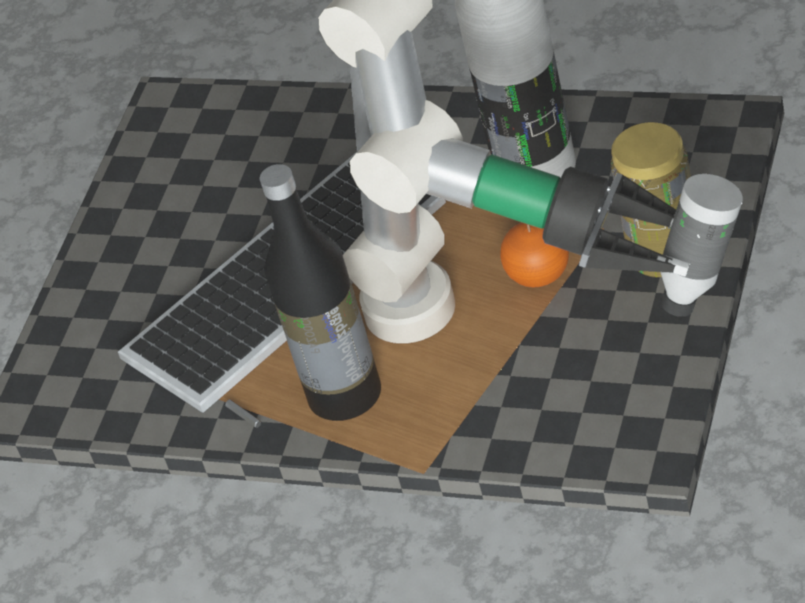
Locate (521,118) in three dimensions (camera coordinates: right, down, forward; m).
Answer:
(0.122, -0.188, 2.679)

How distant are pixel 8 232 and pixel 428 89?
49.38 inches

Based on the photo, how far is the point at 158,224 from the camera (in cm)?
283.8

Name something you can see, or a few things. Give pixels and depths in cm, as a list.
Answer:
- bottle [699,239]: 228.0 cm

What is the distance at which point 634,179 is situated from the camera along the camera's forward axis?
2.543m

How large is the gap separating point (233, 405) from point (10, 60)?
179.5cm

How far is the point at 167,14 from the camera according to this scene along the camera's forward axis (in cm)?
427.8

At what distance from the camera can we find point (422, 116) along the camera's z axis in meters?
2.334

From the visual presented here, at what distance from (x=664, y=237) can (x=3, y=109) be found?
6.081 feet

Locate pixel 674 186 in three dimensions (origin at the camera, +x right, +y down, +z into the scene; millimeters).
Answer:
(265, -112, 2547)

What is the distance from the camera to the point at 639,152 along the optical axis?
2.545 meters

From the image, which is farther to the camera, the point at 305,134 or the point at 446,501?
the point at 446,501

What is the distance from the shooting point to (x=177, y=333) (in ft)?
8.830

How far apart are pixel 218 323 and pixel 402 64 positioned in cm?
47.5

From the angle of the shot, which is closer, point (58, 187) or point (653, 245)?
point (653, 245)

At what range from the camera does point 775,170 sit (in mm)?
3752

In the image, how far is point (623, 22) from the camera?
404.3 cm

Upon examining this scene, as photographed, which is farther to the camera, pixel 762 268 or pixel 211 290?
pixel 762 268
